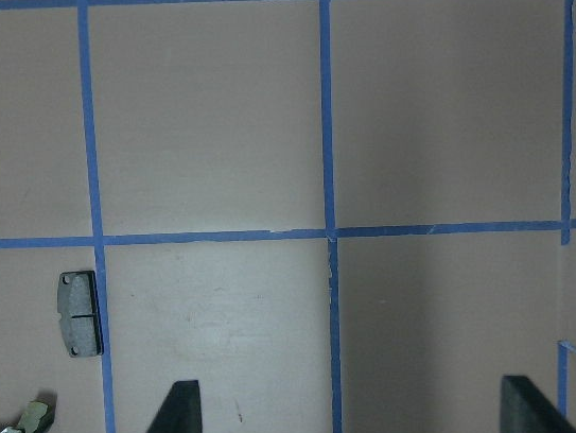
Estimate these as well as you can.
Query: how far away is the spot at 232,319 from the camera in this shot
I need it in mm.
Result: 519 millimeters.
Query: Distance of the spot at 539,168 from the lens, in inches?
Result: 19.4 inches.
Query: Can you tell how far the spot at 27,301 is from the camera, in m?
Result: 0.526 meters.
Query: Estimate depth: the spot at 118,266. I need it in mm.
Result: 518 millimeters.
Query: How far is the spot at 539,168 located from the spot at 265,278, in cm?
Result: 30.4 centimeters.
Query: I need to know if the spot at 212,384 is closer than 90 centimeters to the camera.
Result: Yes.
